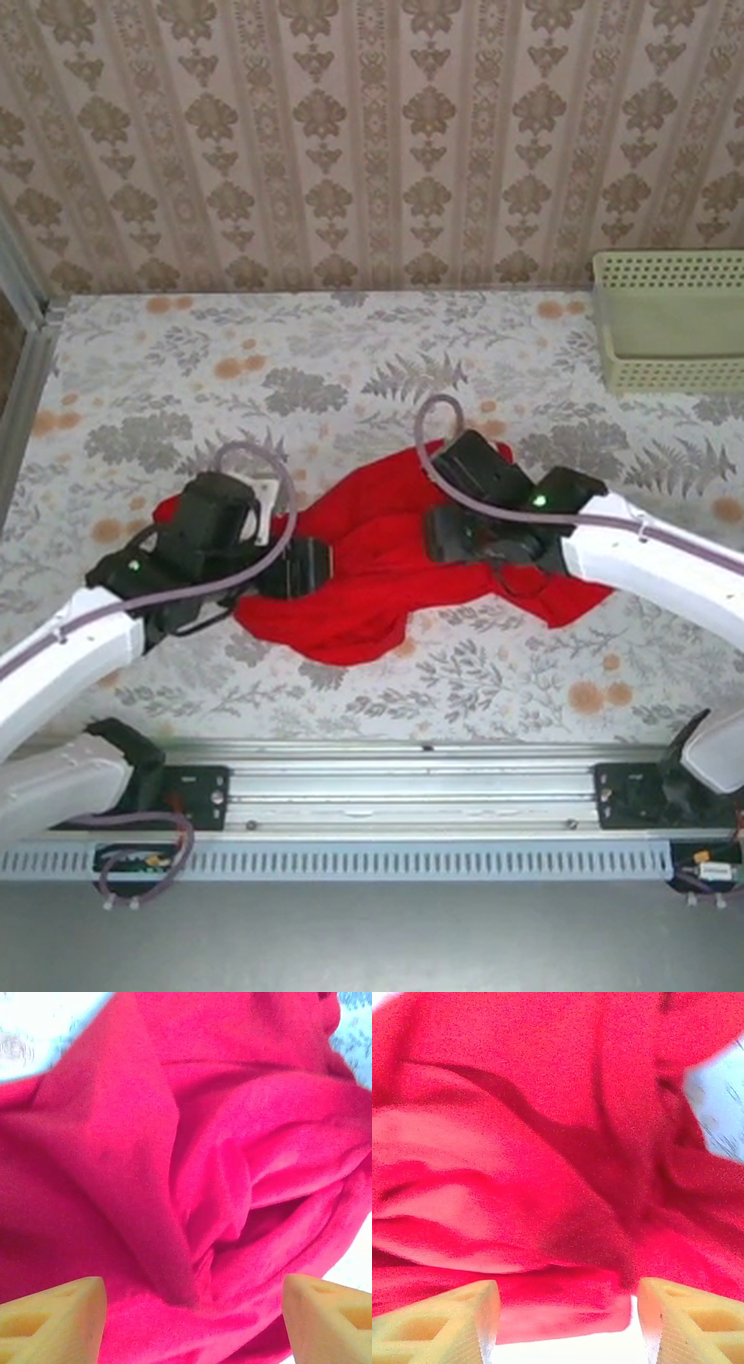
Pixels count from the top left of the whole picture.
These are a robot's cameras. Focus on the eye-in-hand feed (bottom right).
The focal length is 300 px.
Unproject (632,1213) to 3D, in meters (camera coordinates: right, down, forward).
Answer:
(0.039, 0.019, 0.159)

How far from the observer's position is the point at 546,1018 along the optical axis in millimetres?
179

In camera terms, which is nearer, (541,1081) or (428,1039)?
(541,1081)

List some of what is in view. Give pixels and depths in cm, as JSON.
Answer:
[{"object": "t-shirt", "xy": [570, 1302], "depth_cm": 14.2}]

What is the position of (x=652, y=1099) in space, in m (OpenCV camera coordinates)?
(0.048, -0.040, 0.153)

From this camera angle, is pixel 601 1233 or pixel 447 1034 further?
pixel 447 1034

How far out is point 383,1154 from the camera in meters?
0.159

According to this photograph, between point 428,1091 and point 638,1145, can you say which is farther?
point 428,1091

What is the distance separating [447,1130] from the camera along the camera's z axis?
156 mm

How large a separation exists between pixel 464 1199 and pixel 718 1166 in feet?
0.464

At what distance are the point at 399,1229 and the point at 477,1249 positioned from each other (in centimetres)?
4.4

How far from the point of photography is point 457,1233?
0.150 metres

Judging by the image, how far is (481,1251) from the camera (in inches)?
5.68

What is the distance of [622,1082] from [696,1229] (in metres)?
0.090

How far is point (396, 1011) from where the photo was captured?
0.189 m

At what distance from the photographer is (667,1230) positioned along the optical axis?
0.547 feet

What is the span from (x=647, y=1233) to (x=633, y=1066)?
90 millimetres

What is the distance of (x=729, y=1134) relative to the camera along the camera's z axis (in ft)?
0.606
